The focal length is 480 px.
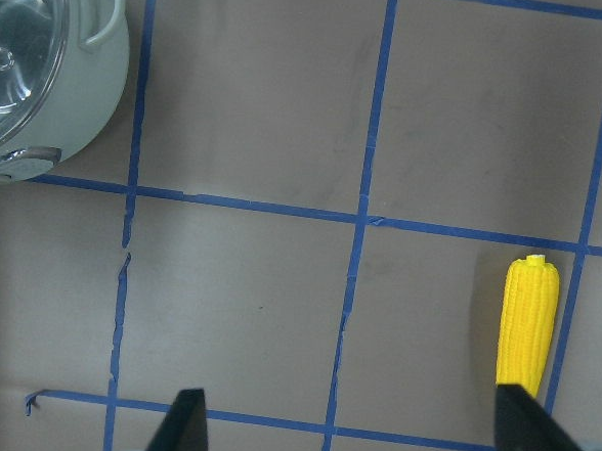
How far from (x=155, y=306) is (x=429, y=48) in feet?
1.289

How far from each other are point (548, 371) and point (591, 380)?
1.93 inches

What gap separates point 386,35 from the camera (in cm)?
47.4

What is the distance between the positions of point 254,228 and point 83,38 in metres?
0.232

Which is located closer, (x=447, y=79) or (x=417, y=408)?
(x=447, y=79)

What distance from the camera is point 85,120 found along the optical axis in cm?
43.4

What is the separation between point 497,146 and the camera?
0.484 meters

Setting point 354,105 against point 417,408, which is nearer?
point 354,105

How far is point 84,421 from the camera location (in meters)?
0.537

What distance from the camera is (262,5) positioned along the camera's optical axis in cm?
47.5

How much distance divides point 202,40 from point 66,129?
16.0cm

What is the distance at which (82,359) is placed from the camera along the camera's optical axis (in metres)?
0.528

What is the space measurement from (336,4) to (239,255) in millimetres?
273

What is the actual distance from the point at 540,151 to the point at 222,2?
0.356 m

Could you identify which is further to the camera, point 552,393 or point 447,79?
point 552,393

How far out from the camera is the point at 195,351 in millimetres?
522

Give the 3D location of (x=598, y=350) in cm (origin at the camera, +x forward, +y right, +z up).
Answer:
(50.7, 32.3, -13.6)

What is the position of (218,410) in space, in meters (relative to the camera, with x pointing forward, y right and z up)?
(0.530, -0.092, -0.206)

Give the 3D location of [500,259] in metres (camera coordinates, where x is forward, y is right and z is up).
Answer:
(0.499, 0.211, -0.036)

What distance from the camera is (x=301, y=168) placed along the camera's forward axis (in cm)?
49.4

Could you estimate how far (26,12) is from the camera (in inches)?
16.68
